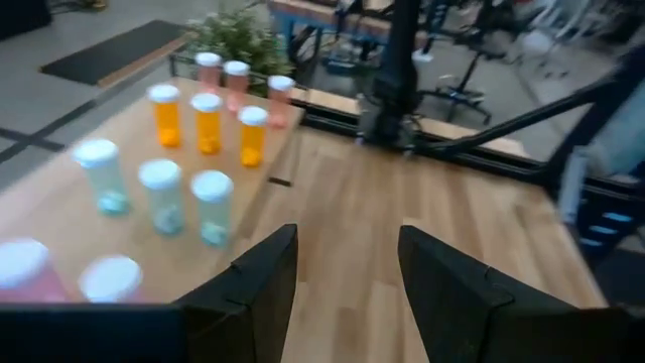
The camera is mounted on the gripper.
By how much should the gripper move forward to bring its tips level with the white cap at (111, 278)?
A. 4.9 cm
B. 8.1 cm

A. 4.9 cm

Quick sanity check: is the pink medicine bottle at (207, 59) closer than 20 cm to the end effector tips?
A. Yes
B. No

B. No

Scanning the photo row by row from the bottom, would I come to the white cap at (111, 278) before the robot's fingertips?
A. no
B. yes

B. yes

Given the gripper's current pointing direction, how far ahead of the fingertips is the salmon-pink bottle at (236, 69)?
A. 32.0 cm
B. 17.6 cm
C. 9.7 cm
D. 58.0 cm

A. 32.0 cm

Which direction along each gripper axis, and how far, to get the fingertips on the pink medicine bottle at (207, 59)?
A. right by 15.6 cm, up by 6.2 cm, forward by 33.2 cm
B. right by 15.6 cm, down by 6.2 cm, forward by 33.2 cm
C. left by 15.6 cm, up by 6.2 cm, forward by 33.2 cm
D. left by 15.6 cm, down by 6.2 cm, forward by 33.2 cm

C. left by 15.6 cm, up by 6.2 cm, forward by 33.2 cm

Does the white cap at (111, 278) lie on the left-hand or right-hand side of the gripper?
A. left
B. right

A. left

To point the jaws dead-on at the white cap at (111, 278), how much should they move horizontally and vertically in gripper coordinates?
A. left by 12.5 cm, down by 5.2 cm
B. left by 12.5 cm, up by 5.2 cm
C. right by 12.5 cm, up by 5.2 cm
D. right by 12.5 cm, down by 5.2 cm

A. left by 12.5 cm, down by 5.2 cm

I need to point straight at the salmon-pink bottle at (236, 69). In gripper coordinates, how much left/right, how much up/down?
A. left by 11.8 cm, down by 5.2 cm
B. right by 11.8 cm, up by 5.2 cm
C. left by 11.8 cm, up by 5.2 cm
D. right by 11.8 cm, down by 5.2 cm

C. left by 11.8 cm, up by 5.2 cm

